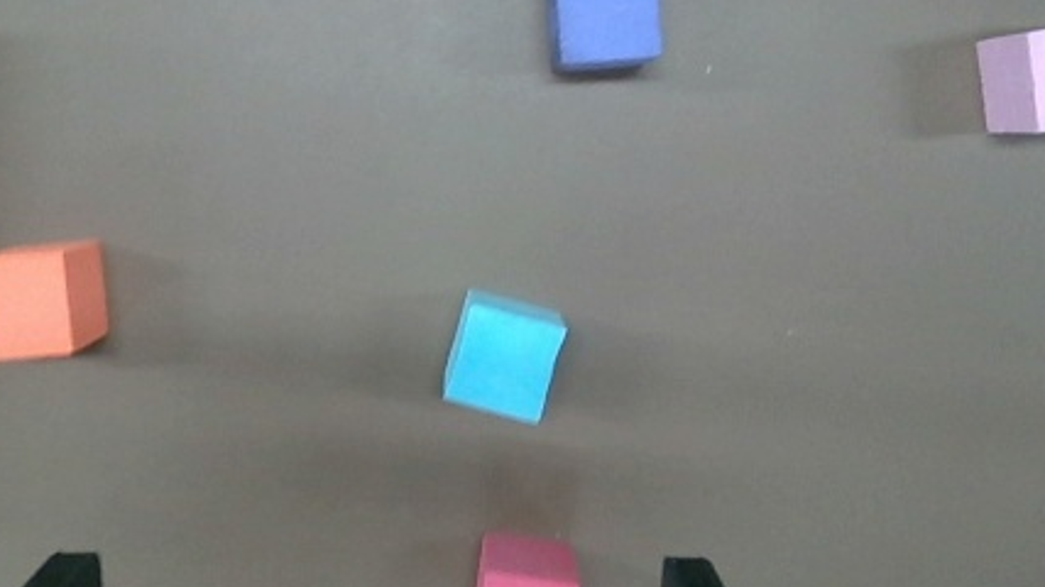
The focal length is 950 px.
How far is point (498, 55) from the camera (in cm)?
61.0
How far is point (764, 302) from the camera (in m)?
0.619
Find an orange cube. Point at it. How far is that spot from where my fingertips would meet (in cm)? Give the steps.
Where the fingertips would meet: at (386, 579), depth ≈ 16.4 cm
Orange cube: at (37, 297), depth ≈ 57.1 cm
Forward = object depth - fingertip depth = 57.1 - 16.4 = 40.7 cm
Right of the fingertips ≈ -23.6 cm
Down from the fingertips ≈ -1.6 cm
Total distance = √(forward² + right² + down²) = √(40.7² + (-23.6)² + (-1.6)²) = 47.1 cm
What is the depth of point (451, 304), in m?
0.626
